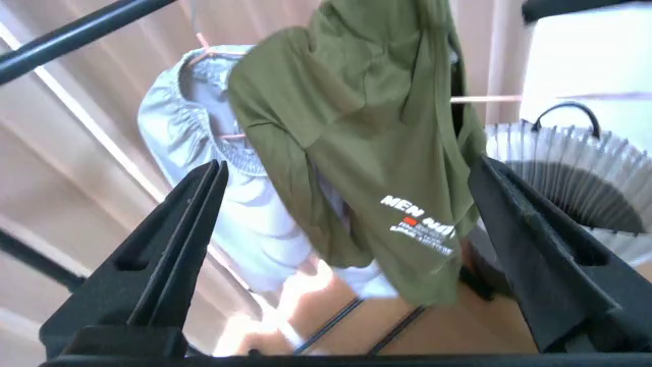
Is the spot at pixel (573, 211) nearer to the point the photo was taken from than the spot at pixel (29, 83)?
no
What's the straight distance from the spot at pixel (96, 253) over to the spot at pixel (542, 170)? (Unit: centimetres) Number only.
119.1
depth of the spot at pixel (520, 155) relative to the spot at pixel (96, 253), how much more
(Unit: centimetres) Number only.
25.8
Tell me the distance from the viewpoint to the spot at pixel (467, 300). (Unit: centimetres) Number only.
106.8
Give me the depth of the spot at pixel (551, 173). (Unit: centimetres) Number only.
97.7
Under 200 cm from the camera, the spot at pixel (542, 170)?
yes
